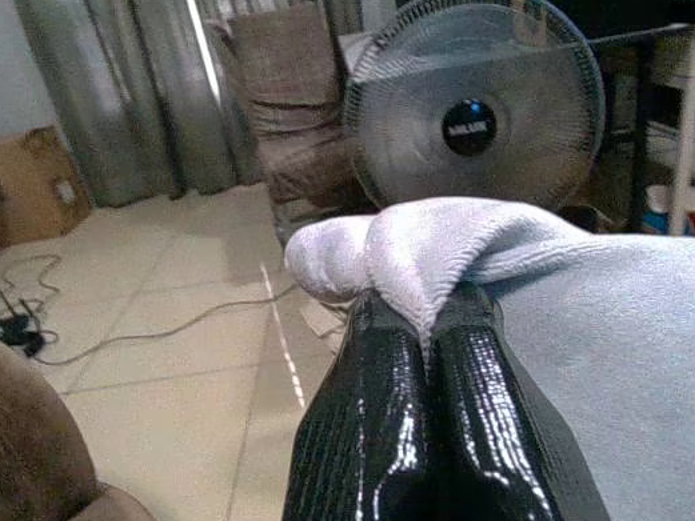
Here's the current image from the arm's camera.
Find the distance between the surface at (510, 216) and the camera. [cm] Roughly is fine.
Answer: ~10 cm
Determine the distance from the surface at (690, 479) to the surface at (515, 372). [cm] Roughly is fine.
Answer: ~4 cm
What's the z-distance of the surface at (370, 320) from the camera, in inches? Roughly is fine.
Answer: ~3 in
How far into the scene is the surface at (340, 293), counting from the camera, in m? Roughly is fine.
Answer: ~0.10 m
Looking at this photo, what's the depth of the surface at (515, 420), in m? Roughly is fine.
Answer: ~0.06 m
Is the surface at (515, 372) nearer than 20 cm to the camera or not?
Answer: Yes
